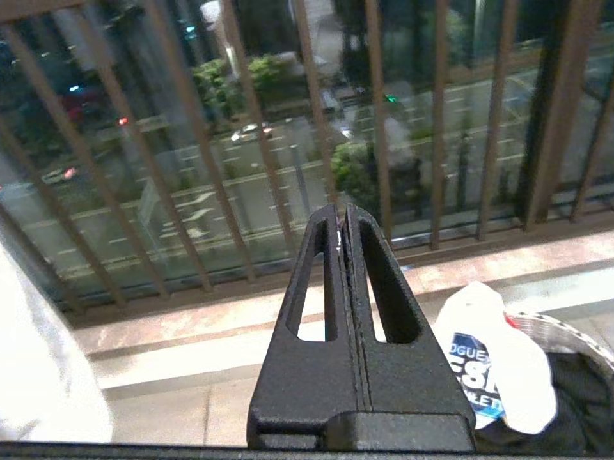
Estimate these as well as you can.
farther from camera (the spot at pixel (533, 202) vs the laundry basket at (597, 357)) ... the spot at pixel (533, 202)
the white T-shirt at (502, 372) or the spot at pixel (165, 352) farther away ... the spot at pixel (165, 352)
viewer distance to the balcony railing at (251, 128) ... 934 mm
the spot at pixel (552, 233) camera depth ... 1111 mm
